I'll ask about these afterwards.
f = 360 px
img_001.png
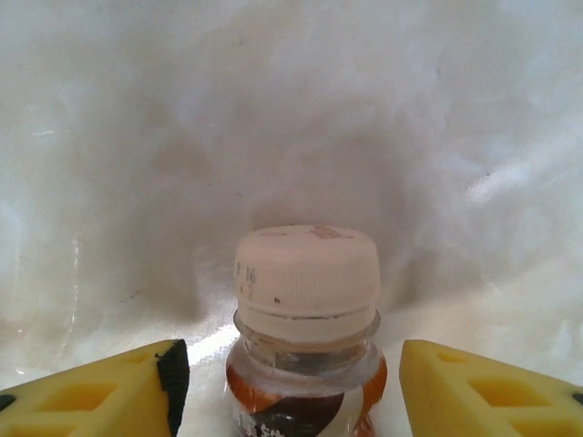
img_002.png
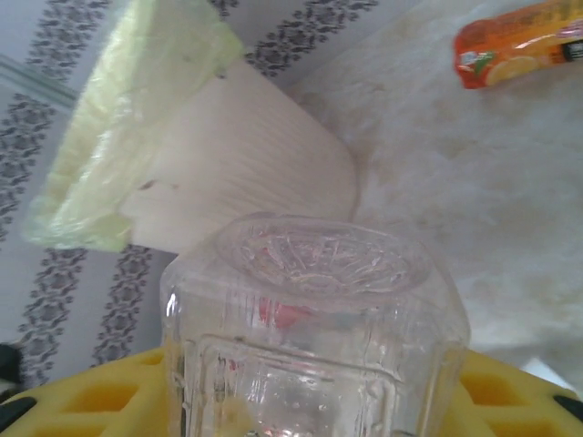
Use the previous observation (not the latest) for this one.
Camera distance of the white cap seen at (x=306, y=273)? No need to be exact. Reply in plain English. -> About 8 centimeters from the camera.
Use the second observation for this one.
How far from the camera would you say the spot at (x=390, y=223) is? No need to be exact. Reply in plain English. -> Somewhere near 42 centimeters.
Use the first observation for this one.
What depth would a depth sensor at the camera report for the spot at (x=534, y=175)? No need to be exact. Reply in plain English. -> Depth: 10 centimeters.
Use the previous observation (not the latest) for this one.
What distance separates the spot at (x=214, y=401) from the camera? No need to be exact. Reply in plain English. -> 11 centimeters or so.
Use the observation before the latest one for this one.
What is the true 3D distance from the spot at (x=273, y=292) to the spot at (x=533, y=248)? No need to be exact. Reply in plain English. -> Straight line: 8 centimeters.
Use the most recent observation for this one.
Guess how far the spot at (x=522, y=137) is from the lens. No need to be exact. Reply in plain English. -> Roughly 34 centimeters from the viewpoint.
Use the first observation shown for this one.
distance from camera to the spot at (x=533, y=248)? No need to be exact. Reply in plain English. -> 10 centimeters from the camera.
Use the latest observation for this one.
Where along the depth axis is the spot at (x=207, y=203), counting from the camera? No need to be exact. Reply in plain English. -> Roughly 34 centimeters from the viewpoint.
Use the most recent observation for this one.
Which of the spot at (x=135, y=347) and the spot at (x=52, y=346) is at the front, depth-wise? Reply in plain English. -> The spot at (x=52, y=346) is closer.
